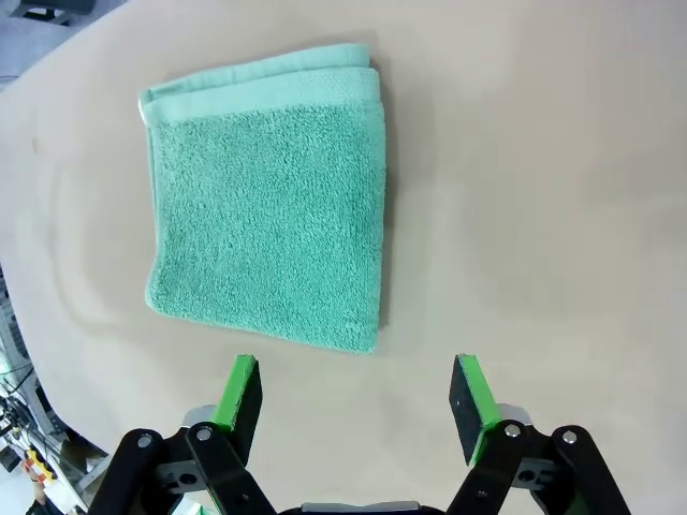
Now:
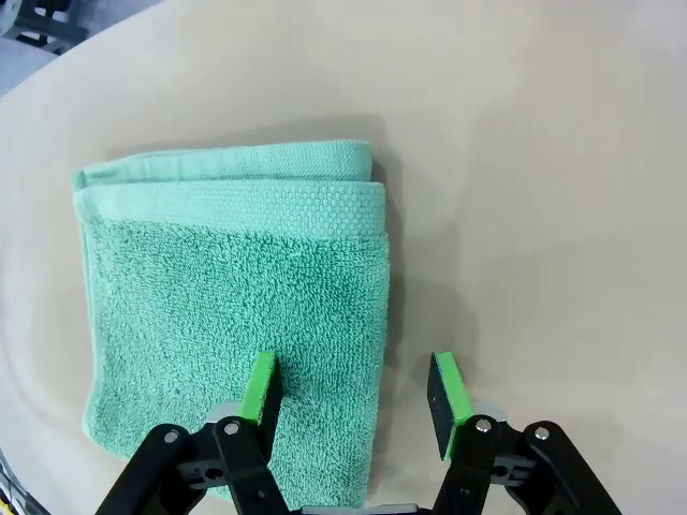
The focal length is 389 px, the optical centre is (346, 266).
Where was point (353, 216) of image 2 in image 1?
[358, 88]
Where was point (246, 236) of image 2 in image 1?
[286, 110]
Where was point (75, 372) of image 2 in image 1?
[131, 269]
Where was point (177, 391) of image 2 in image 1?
[231, 245]
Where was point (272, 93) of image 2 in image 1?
[298, 22]
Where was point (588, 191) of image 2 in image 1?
[520, 69]
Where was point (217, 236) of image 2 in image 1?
[265, 115]
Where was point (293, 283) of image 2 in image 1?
[320, 137]
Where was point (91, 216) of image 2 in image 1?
[159, 121]
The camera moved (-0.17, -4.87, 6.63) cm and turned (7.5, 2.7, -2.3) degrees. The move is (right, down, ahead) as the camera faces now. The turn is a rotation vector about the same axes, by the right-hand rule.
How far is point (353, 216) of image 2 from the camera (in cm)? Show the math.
In image 1: (358, 88)
Lens distortion: too large to triangulate
Depth by eye ≈ 12.6 cm
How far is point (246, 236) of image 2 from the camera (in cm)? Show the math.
In image 1: (286, 110)
Lens distortion: too large to triangulate
Depth by eye ≈ 14.1 cm
